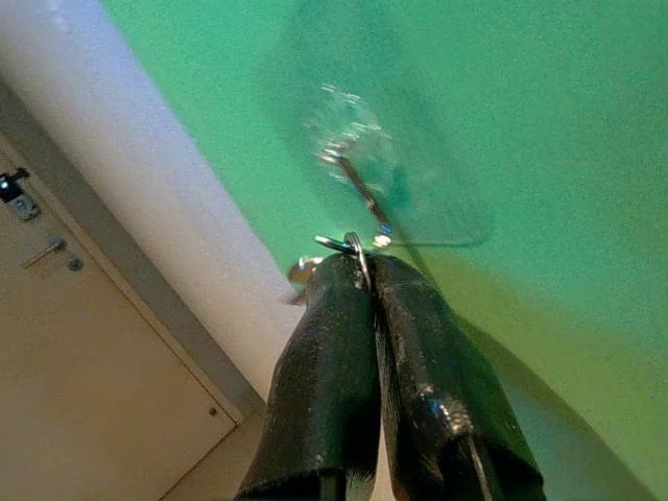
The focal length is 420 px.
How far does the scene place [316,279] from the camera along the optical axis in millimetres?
91

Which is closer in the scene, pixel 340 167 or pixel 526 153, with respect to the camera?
pixel 526 153

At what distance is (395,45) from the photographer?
6.8cm

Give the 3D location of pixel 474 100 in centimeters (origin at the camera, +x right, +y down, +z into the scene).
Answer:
(2.1, -2.2, 6.4)

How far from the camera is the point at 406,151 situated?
0.267ft

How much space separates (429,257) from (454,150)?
0.102 ft

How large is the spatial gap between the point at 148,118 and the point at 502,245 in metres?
0.187

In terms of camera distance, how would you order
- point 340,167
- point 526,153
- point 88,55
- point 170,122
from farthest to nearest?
point 88,55 → point 170,122 → point 340,167 → point 526,153

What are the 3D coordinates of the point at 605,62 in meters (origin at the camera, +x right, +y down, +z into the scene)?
(0.032, -0.022, 0.050)

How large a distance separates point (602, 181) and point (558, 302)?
0.088 feet

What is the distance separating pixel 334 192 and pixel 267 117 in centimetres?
2.7

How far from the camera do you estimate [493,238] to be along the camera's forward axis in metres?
0.078

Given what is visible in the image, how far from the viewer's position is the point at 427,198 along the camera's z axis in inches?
3.35

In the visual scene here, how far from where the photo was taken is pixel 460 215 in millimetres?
81

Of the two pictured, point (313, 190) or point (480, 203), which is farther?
point (313, 190)

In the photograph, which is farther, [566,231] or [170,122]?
[170,122]

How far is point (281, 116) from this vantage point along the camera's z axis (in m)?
0.106

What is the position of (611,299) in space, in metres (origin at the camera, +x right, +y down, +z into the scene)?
(0.045, 0.009, 0.068)

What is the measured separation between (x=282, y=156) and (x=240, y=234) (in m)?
0.097

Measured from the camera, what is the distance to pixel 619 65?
1.95 inches

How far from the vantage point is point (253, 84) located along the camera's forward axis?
106mm

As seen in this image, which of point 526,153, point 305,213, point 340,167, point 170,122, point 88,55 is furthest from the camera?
point 88,55

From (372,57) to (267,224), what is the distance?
103 millimetres
